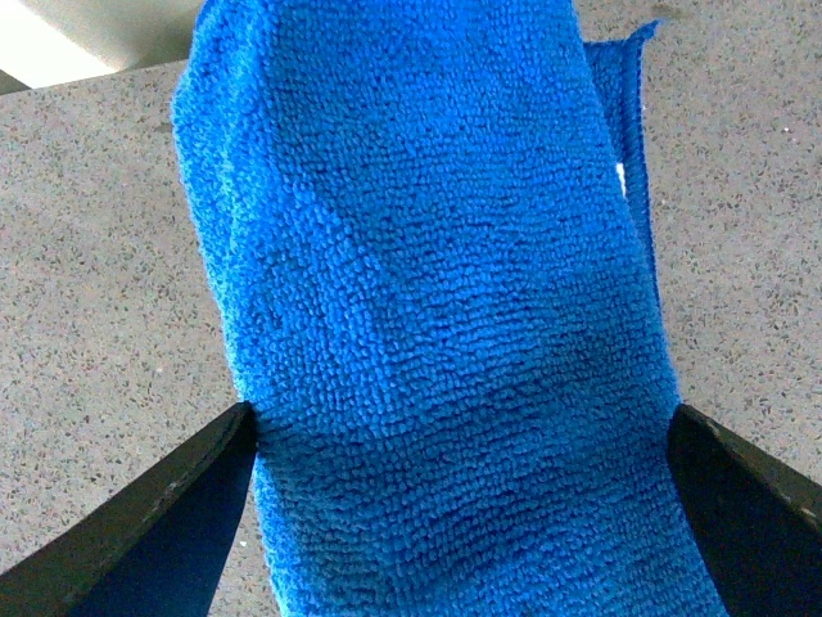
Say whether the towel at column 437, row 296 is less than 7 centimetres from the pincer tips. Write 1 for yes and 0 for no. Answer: 1
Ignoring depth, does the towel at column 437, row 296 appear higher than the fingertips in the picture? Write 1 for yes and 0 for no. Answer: 1
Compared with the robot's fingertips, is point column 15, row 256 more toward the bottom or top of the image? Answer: top
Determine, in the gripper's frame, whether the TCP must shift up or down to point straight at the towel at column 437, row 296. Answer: up
